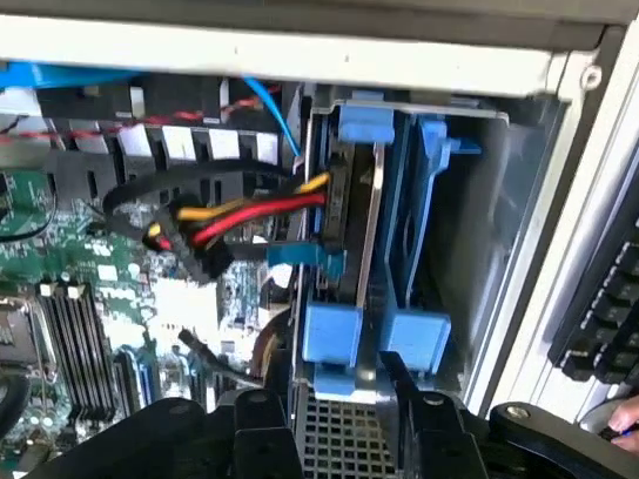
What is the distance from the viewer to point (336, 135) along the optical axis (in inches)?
5.83

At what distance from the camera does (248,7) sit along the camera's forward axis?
11.3 centimetres

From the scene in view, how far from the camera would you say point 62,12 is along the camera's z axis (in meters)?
0.114

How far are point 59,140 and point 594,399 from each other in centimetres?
45.4

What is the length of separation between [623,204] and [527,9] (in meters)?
0.259

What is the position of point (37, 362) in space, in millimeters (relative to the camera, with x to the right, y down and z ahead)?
(-238, 103, 377)

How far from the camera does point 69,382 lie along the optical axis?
38.6cm

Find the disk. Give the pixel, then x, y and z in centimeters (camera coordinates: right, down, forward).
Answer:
(354, 244), at (1.2, 0.2, 16.7)

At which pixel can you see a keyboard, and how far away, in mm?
(630, 290), 312 mm

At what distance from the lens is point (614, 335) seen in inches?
13.02

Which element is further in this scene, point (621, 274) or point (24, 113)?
point (621, 274)

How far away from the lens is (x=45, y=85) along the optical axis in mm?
128

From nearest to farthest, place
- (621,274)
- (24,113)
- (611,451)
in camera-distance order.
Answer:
(611,451), (24,113), (621,274)

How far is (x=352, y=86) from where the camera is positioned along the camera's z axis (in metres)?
0.138

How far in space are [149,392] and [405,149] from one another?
32.0cm

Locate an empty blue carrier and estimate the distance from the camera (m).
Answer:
(416,335), 0.178 m

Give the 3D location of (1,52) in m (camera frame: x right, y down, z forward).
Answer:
(-0.085, -0.050, 0.119)

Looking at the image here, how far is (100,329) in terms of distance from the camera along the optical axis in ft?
1.184

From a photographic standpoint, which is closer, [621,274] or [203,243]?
[203,243]

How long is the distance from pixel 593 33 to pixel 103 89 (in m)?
0.174
